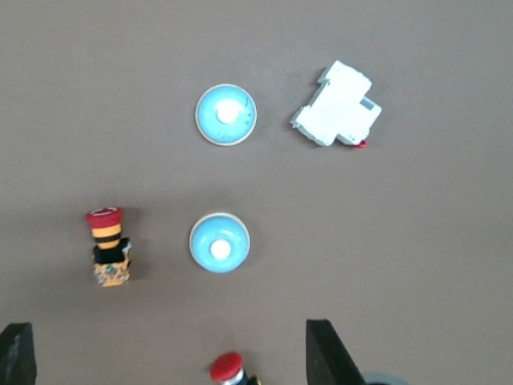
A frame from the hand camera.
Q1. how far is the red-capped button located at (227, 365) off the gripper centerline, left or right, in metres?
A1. 0.043 right

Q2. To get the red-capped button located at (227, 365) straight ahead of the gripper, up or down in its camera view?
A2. down

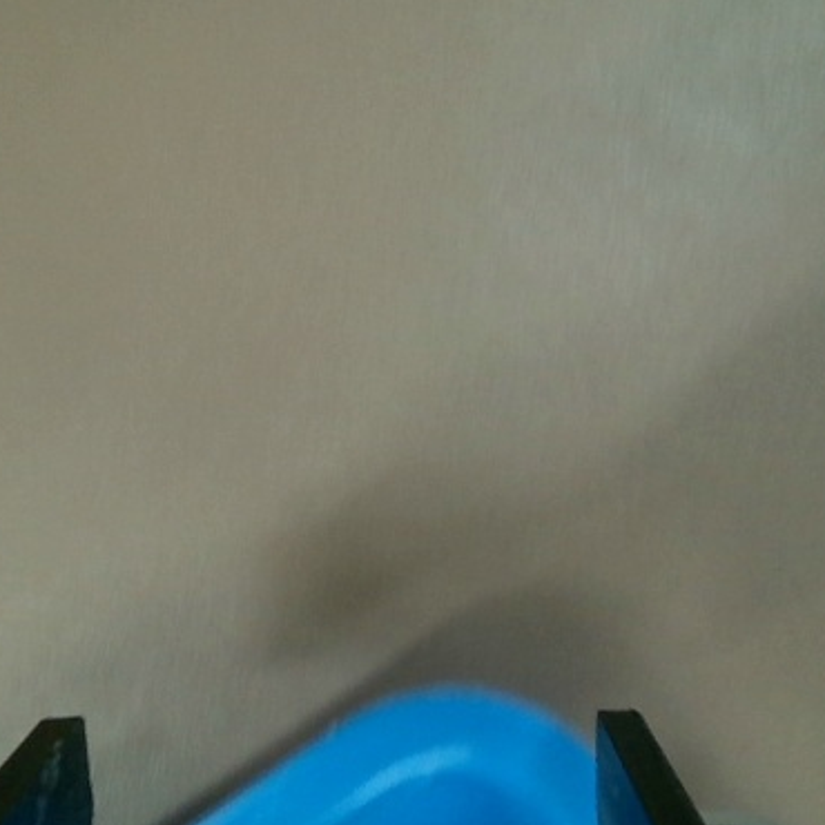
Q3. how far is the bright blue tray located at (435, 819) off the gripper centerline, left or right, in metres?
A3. 0.019 right

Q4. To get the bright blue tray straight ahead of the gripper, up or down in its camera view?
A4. down

